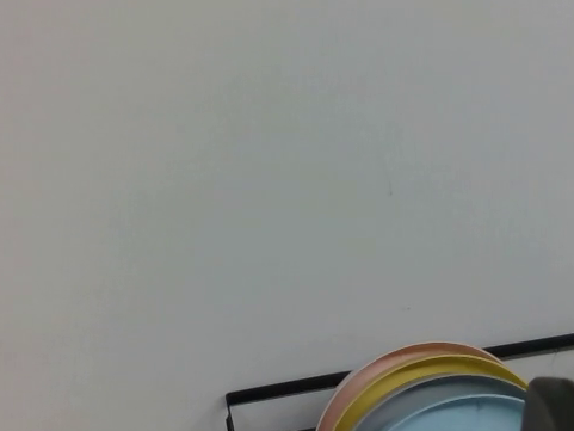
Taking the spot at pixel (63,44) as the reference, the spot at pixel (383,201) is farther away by 9 cm.
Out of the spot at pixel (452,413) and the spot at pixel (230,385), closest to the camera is the spot at pixel (452,413).
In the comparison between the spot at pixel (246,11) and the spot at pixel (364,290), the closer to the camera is the spot at pixel (246,11).
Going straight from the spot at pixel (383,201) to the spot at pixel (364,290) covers 8 cm.
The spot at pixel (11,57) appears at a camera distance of 52 cm.
